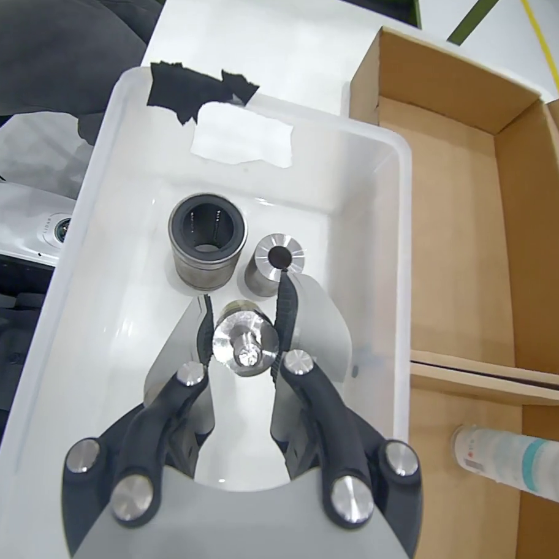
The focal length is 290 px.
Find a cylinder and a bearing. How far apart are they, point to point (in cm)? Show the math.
Cylinder: pixel (274, 263), depth ≈ 22.1 cm
Bearing: pixel (207, 233), depth ≈ 23.5 cm
Difference in the image plane ≈ 5.8 cm
Depth difference = 23.5 - 22.1 = 1.4 cm
Distance = √(difference in the image plane² + depth difference²) = √(5.8² + 1.4²) = 6.0 cm
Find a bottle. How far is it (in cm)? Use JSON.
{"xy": [529, 459], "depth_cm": 19.0}
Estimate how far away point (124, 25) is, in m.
0.356
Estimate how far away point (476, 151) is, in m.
0.348
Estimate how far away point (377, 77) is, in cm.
26.0
